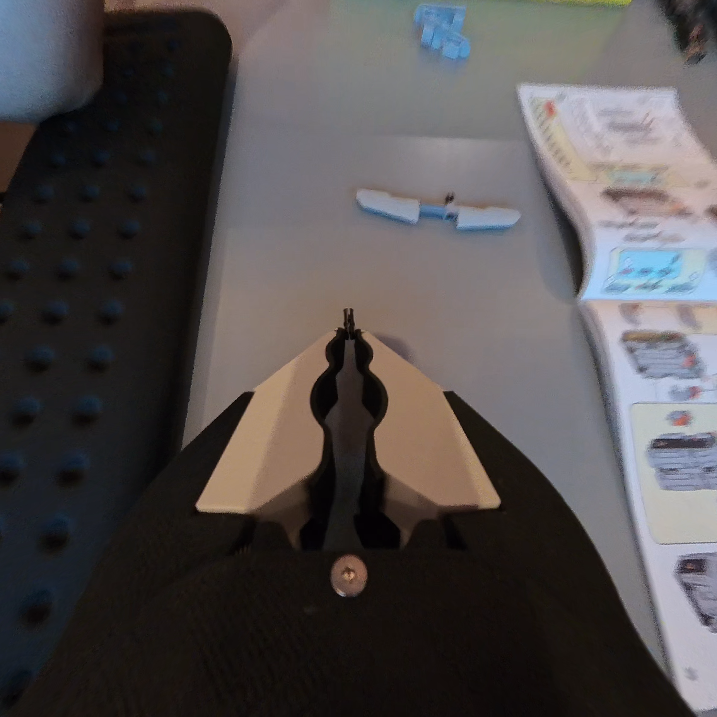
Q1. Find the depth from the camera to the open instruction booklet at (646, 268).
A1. Approximately 17.9 cm.

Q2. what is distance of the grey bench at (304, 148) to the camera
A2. Approximately 20.3 cm.

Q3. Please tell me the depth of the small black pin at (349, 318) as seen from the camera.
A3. Approximately 15.8 cm.

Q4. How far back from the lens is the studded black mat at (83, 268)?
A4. Approximately 14.4 cm.

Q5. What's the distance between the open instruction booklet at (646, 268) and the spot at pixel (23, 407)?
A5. Approximately 31.1 cm.

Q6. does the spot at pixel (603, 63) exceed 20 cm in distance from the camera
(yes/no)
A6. Yes.

